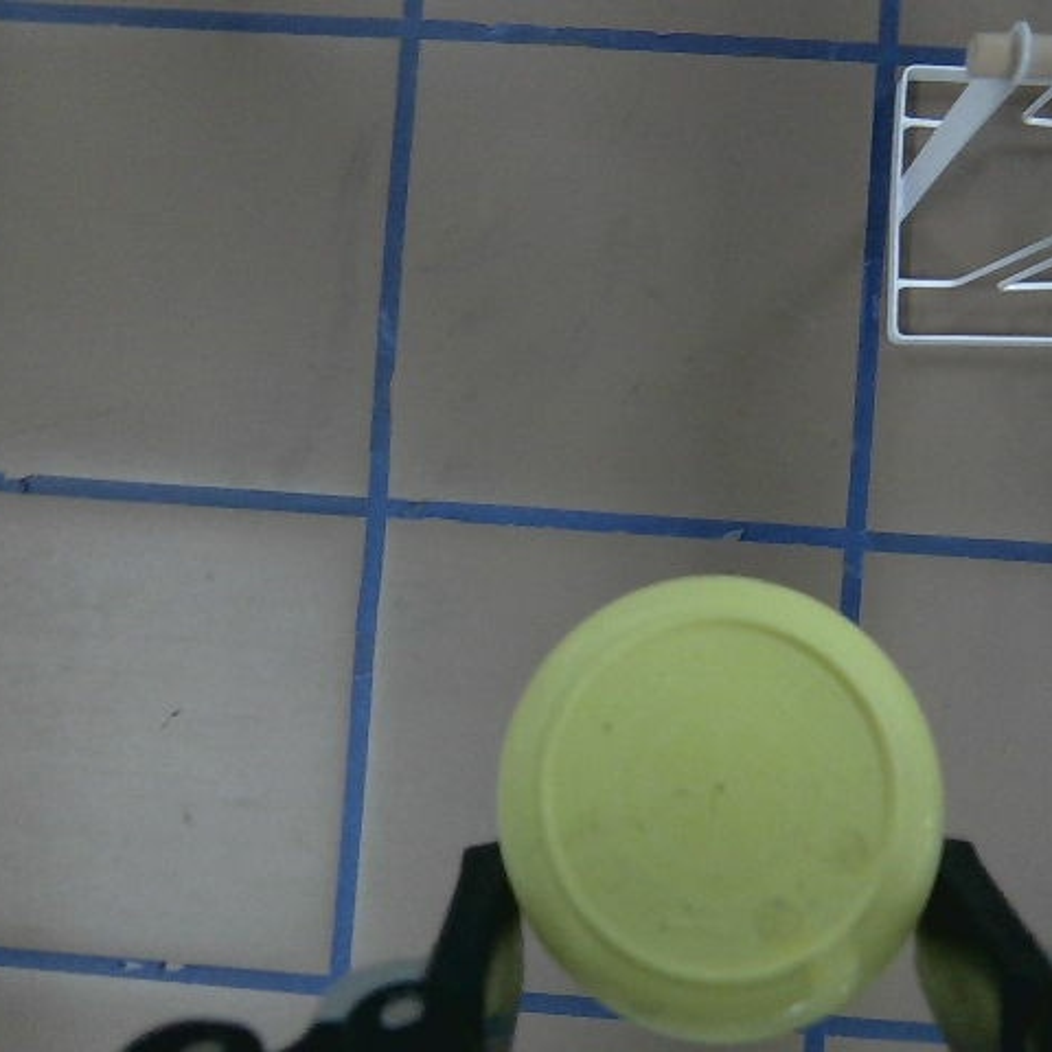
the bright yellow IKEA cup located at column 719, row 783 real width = 2.3 inches.
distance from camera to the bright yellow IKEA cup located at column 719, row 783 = 5.2 inches.
